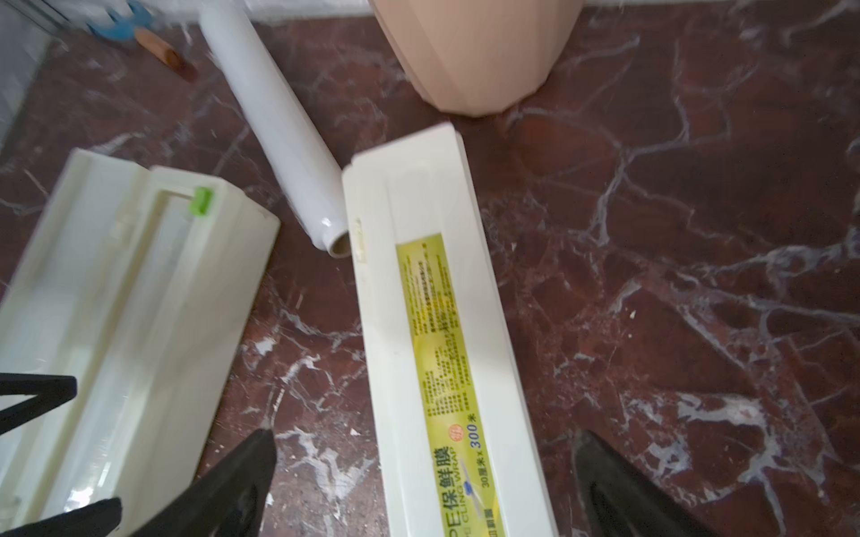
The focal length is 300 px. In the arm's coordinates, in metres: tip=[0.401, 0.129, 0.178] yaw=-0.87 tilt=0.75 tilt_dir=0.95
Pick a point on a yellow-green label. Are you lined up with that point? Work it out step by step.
Yellow-green label: at (442, 354)
Spot straight below the gripper: (452, 406)
Gap right in the picture ≈ -0.005 m
Gap up in the picture ≈ 0.027 m
Picture right, in the arm's axes = (cos(yaw), sin(yaw)) = (cos(-0.87), sin(-0.87)) = (0.645, -0.764)
Picture up, in the arm's axes = (-sin(yaw), cos(yaw)) = (0.764, 0.645)
Move = gap right × picture right + gap up × picture up = -0.005 × (0.645, -0.764) + 0.027 × (0.764, 0.645) = (0.017, 0.021) m
Target = tip + move = (0.401, 0.129) + (0.017, 0.021) = (0.418, 0.150) m
Distance to move = √(0.017² + 0.021²) = 0.027 m
Lined up (within 0.02 m)? 0.027 ≥ 0.02, so no
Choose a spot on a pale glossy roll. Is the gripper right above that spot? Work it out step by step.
Pale glossy roll: at (279, 133)
Spot straight below the gripper: (452, 406)
Gap right in the picture ≈ -0.169 m
Gap up in the picture ≈ 0.218 m
Picture right, in the arm's axes = (cos(yaw), sin(yaw)) = (cos(-0.87), sin(-0.87)) = (0.645, -0.764)
Picture up, in the arm's axes = (-sin(yaw), cos(yaw)) = (0.764, 0.645)
Move = gap right × picture right + gap up × picture up = -0.169 × (0.645, -0.764) + 0.218 × (0.764, 0.645) = (0.058, 0.270) m
Target = tip + move = (0.401, 0.129) + (0.058, 0.270) = (0.459, 0.399) m
Distance to move = √(0.058² + 0.270²) = 0.276 m
Lined up (within 0.02 m)? 0.276 ≥ 0.02, so no
